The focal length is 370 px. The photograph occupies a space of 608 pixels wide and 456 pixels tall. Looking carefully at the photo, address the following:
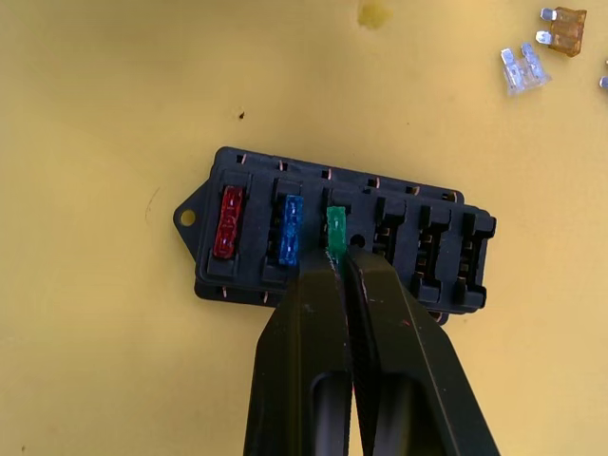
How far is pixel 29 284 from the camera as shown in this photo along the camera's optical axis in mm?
119

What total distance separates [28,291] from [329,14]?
0.141m

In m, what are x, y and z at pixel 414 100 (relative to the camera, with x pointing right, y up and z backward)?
(0.043, 0.049, -0.144)

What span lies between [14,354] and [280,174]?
103 millimetres

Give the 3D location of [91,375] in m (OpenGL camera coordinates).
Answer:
(-0.070, -0.049, -0.123)

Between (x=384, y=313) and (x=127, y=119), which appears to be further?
(x=127, y=119)

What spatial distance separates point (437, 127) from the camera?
0.146m

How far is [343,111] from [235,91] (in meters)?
0.040

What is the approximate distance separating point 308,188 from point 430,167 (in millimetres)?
60

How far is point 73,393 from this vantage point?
122mm

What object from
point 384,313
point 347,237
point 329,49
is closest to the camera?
point 384,313

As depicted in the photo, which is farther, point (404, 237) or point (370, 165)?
point (370, 165)

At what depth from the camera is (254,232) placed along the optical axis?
110 millimetres

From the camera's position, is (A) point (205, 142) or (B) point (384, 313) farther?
(A) point (205, 142)

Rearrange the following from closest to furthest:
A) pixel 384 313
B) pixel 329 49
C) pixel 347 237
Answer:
pixel 384 313
pixel 347 237
pixel 329 49

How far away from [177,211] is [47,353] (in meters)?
0.062

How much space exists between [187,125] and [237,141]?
0.018 meters

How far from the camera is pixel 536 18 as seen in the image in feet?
0.505

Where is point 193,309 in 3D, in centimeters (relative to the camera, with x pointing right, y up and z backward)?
(-3.8, -2.8, -12.8)

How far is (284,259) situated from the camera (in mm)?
108

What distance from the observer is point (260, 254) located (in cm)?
11.0

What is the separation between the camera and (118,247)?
12.4 centimetres

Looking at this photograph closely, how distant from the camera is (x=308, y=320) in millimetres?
66
